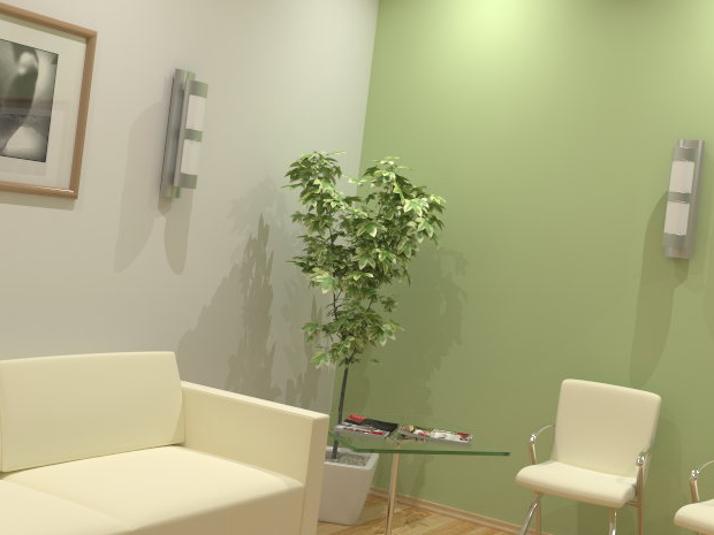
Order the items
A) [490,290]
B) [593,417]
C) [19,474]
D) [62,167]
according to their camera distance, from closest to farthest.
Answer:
[19,474] → [62,167] → [593,417] → [490,290]

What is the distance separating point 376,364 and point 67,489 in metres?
2.63

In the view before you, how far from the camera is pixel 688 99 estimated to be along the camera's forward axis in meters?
4.96

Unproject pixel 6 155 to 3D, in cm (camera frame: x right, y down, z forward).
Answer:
(-134, -43, 394)

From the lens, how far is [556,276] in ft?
17.4

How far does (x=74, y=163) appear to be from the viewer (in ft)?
13.8

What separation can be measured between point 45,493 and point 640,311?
297 cm

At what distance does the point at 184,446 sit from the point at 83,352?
1.93 feet

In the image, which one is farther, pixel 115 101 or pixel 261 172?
pixel 261 172

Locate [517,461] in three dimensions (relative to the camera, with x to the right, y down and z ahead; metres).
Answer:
(0.85, 1.03, 5.40)

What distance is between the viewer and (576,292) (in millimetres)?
5248

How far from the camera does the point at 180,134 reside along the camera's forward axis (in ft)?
15.0

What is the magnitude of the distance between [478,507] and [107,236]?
249 cm

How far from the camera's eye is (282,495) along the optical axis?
12.8 ft

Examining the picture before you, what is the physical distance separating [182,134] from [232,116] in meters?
0.47

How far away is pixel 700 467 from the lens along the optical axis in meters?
4.40

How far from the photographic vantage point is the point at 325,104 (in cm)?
564

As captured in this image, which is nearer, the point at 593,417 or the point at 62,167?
the point at 62,167

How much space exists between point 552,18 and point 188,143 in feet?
6.89

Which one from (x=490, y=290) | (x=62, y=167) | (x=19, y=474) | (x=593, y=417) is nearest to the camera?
(x=19, y=474)

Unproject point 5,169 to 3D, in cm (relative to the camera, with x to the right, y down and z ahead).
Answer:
(-134, -38, 394)

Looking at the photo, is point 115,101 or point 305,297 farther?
point 305,297

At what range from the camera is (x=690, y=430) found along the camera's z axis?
4912mm
